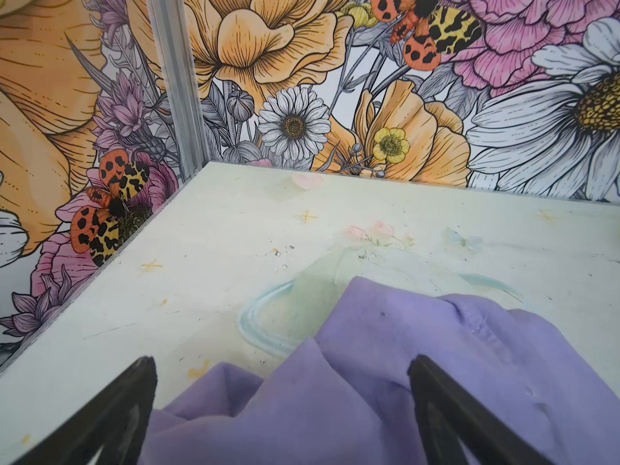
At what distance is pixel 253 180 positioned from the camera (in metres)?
0.425

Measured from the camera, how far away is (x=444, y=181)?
1.575 ft

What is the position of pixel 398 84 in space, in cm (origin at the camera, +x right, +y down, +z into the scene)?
(13.1, -20.9, 40.2)

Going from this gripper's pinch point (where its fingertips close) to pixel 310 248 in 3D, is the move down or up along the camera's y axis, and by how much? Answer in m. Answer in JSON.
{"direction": "up", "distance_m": 0.031}

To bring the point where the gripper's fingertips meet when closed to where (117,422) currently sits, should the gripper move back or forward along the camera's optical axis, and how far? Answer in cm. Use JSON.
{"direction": "back", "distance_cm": 2.7}

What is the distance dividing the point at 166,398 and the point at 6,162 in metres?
0.243

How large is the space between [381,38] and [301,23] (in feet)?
0.380

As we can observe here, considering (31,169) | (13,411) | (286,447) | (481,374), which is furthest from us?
(31,169)

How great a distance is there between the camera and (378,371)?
14.4 cm

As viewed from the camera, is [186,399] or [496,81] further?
[496,81]

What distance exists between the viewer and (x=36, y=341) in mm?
202

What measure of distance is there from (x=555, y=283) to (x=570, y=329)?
0.055m

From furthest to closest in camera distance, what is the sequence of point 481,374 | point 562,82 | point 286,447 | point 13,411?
point 562,82 > point 13,411 > point 481,374 > point 286,447

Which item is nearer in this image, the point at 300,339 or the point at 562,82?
the point at 300,339

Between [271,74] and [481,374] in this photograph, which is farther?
[271,74]

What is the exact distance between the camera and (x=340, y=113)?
0.437m

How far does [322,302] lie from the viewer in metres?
0.257

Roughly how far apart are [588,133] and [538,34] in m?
0.158

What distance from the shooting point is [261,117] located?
0.456 metres

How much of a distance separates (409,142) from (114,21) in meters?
0.447

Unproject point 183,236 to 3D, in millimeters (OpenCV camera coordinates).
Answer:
(-160, 4, 313)

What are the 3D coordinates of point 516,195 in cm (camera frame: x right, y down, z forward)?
(31.0, -5.4, 43.1)

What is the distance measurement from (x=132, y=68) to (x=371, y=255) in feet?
1.292

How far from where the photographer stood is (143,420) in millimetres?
82

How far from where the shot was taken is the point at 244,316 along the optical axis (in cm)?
23.9

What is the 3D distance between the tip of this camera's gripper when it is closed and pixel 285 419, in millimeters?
30

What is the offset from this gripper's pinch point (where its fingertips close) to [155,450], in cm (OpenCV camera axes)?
(-5.4, 3.7, 1.0)
